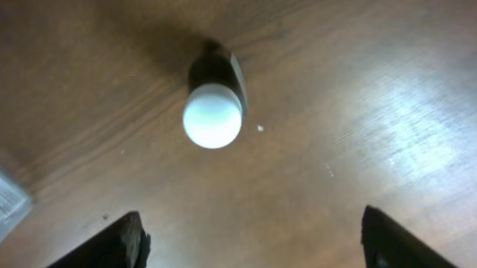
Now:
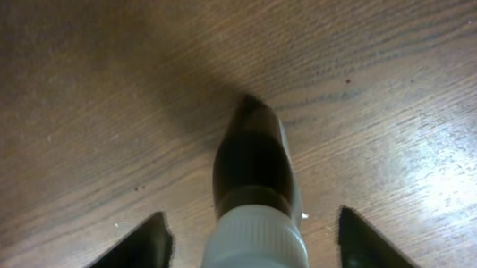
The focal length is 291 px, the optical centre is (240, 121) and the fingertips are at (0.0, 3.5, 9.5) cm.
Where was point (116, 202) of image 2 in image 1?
[120, 133]
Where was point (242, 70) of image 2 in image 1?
[204, 22]
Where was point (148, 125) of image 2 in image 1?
[139, 70]
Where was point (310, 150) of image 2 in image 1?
[259, 78]
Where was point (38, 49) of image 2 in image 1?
[50, 19]
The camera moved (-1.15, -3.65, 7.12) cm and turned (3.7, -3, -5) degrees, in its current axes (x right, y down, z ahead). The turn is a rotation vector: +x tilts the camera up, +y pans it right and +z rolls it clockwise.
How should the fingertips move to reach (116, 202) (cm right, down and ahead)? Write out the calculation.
In image 1: (120, 133)
Lens distortion: small
Corrected for the turn = (120, 133) rotated by (-3.7, 3, 5) degrees = (136, 142)
Shift in y = 142 - 202 = -60 px
Pixels from centre = 142 - 121 = 21 px
Depth = (focal length × move down - pixels from centre × move ahead) / shift = (291 × (-3.65) - 21 × 7.12) / (-60) = (-1062.15 - 149.52) / (-60) = -1211.67 / (-60) = 20.2 cm
Right of the camera = (x - centre x) × depth / focal length = (116 - 240) × 20.2 / 291 = -8.6 cm
Down from the camera = (y - centre y) × depth / focal length = (202 - 121) × 20.2 / 291 = 5.6 cm
From the fingertips = (right, down, depth) - fingertips = (-8.6, 5.6, 20.2) - (0.0, 3.5, 9.5) = (-8.6, 2.1, 10.7) cm
Between the fingers? no
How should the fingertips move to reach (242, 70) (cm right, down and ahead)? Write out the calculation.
In image 1: (204, 22)
Lens distortion: small
Corrected for the turn = (204, 22) rotated by (-3.7, 3, 5) degrees = (228, 41)
Shift in y = 41 - 70 = -29 px
Pixels from centre = 41 - 121 = -80 px
Depth = (focal length × move down - pixels from centre × move ahead) / shift = (291 × (-3.65) - (-80) × 7.12) / (-29) = (-1062.15 - (-569.6)) / (-29) = -492.55 / (-29) = 17.0 cm
Right of the camera = (x - centre x) × depth / focal length = (242 - 240) × 17.0 / 291 = 0.1 cm
Down from the camera = (y - centre y) × depth / focal length = (70 - 121) × 17.0 / 291 = -3.0 cm
From the fingertips = (right, down, depth) - fingertips = (0.1, -3.0, 17.0) - (0.0, 3.5, 9.5) = (0.1, -6.5, 7.5) cm
Between the fingers? no
